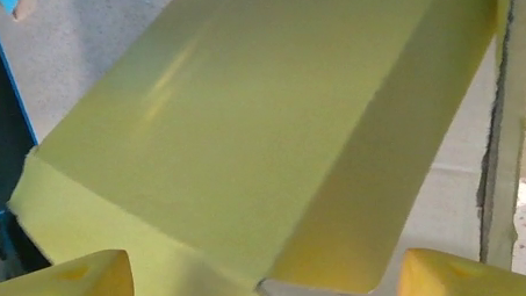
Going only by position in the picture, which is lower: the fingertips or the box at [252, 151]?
the fingertips
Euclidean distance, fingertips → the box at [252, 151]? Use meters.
0.036 meters
